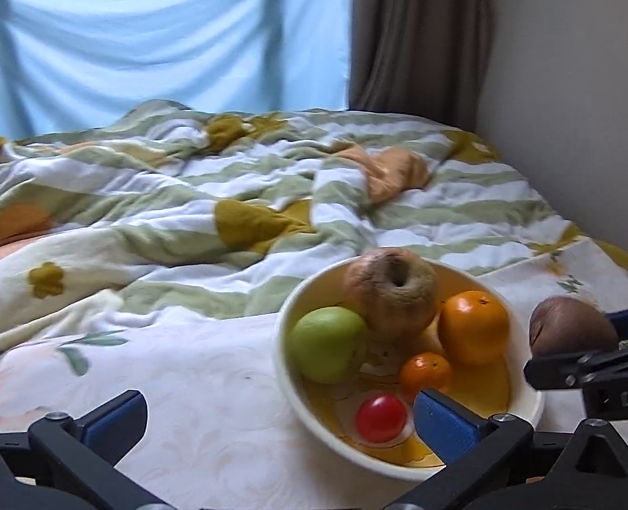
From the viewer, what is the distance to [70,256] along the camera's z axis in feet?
1.962

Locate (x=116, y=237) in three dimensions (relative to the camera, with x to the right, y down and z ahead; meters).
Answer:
(-0.323, -0.034, 0.641)

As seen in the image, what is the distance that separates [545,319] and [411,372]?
0.095 metres

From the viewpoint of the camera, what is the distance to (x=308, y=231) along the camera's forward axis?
65.4cm

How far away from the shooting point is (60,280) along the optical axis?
57.5 centimetres

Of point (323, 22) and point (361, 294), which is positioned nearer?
point (361, 294)

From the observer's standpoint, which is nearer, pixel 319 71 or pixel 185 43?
pixel 185 43

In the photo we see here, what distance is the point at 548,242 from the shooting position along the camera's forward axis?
763mm

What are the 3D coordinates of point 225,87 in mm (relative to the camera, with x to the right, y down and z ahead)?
(-291, -582, 1352)

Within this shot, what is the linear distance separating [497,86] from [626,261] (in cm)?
82.7

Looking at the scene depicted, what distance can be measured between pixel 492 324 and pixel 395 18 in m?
1.203

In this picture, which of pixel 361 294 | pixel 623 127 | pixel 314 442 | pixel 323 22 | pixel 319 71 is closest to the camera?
pixel 314 442

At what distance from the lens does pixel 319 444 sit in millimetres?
249

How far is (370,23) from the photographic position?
3.960ft

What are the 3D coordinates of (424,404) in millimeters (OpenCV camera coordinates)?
(37, 48, 128)

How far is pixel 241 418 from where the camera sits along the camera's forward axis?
261 mm

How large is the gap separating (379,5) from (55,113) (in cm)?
113.5

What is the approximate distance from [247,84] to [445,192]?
832 mm

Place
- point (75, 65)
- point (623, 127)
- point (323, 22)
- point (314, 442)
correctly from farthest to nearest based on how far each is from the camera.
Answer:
point (323, 22) → point (75, 65) → point (623, 127) → point (314, 442)

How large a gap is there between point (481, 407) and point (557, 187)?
994 mm

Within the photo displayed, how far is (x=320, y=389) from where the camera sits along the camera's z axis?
274 mm

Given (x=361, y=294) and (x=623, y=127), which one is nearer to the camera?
(x=361, y=294)

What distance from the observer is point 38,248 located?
0.598m
